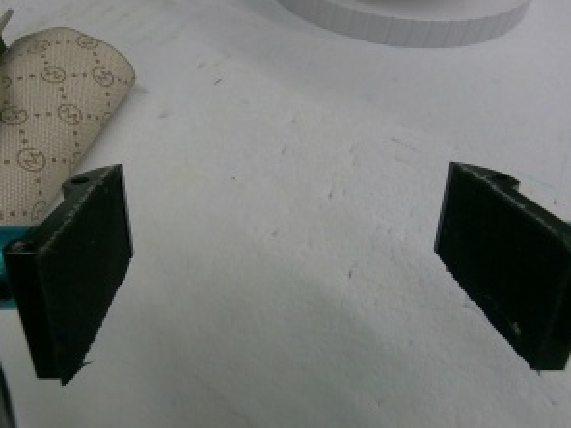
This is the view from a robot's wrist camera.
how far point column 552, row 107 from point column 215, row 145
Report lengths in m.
0.160
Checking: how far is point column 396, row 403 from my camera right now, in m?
0.119
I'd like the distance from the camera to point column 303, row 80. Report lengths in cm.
20.1
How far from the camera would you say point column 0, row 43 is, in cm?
17.2
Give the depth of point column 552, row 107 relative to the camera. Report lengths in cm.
20.7
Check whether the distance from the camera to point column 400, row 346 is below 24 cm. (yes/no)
yes
